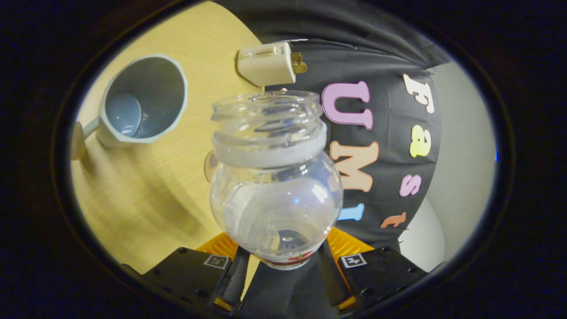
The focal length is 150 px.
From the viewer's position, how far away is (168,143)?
0.552 feet

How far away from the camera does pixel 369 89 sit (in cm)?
66.1

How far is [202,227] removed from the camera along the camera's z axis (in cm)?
23.5

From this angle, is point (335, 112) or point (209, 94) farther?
point (335, 112)

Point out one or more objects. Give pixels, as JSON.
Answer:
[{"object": "pale blue-grey cup", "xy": [144, 100]}, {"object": "wooden table", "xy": [146, 199]}, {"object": "clear plastic bottle", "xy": [274, 177]}]

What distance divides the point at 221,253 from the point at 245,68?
0.456 m

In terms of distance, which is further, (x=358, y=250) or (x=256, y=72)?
(x=256, y=72)

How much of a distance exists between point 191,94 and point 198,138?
0.105 m

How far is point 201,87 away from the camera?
0.726 feet

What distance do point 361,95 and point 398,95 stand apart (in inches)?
11.85

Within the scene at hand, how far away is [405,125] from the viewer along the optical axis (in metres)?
0.681

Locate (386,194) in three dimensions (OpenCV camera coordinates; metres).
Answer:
(0.693, 0.234, 0.832)

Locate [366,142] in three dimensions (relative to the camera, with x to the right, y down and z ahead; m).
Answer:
(0.463, -0.153, 0.756)

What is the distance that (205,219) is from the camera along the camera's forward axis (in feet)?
0.819

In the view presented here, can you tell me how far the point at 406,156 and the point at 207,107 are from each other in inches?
43.28

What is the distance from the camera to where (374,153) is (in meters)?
0.766

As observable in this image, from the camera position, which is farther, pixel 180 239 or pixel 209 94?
pixel 209 94

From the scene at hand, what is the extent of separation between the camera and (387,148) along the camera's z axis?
746 mm
